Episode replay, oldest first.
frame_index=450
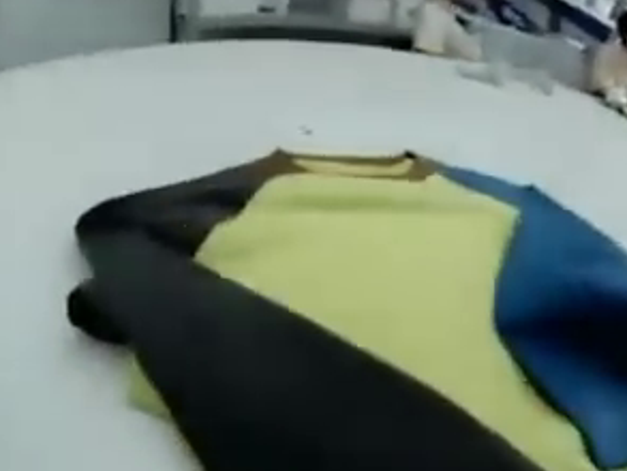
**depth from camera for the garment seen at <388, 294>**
roughly 23 cm

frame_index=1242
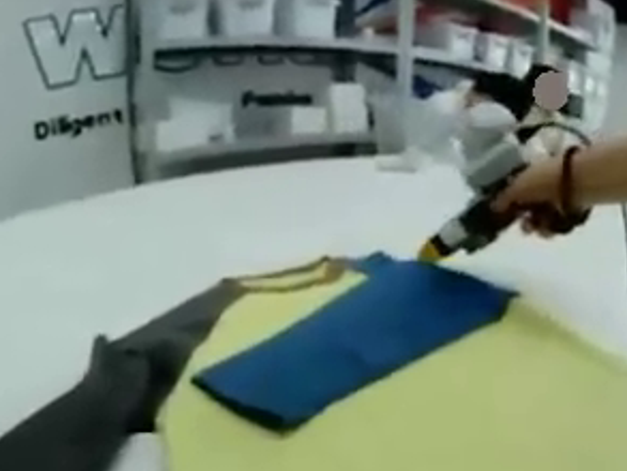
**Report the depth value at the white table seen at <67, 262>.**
roughly 57 cm

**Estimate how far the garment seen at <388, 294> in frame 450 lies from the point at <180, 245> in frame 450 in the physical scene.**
roughly 11 cm

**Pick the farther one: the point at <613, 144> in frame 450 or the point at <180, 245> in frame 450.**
the point at <613, 144> in frame 450

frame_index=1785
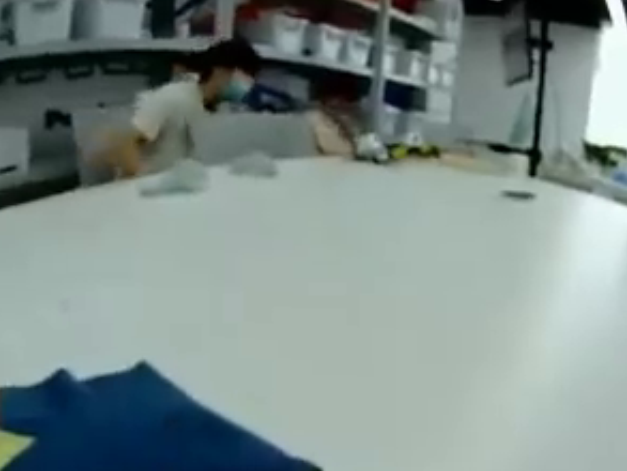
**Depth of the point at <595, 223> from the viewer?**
roughly 90 cm

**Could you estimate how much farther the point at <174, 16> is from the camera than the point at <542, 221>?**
roughly 189 cm

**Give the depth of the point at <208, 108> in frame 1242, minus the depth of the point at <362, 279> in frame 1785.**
195 cm

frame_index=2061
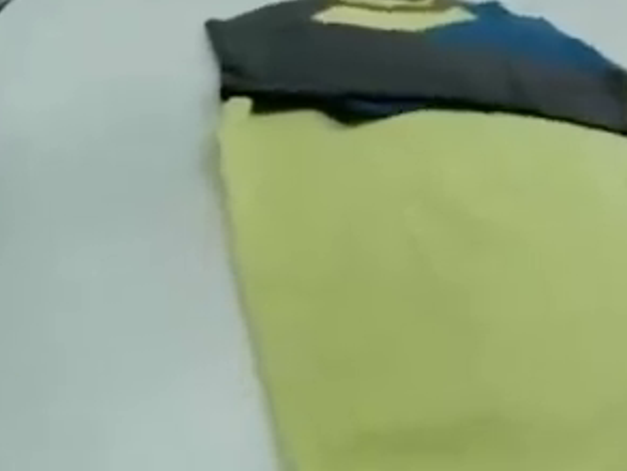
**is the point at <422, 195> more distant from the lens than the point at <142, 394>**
yes

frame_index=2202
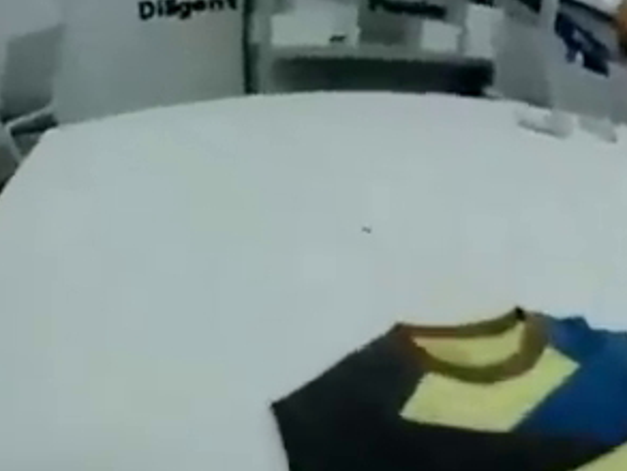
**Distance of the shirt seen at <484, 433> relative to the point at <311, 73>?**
roughly 245 cm

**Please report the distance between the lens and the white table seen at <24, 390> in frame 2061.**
roughly 14 cm

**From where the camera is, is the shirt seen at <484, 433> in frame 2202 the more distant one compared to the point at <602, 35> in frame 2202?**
no

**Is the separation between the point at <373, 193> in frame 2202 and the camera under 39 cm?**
no

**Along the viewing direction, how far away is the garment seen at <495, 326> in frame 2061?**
roughly 15 cm

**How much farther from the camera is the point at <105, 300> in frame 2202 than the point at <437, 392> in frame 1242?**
9 cm

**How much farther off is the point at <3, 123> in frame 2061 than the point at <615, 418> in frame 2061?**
roughly 15 cm

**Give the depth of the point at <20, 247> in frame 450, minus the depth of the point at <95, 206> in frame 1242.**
-65 cm

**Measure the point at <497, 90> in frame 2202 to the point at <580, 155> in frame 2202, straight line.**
roughly 121 cm

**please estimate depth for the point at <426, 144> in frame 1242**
roughly 155 cm

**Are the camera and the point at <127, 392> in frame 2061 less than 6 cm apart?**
no

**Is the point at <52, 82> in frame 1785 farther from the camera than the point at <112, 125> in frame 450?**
yes

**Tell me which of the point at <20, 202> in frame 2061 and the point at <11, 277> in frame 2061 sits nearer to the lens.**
the point at <11, 277> in frame 2061

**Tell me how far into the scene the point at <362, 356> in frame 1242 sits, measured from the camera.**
roughly 32 cm

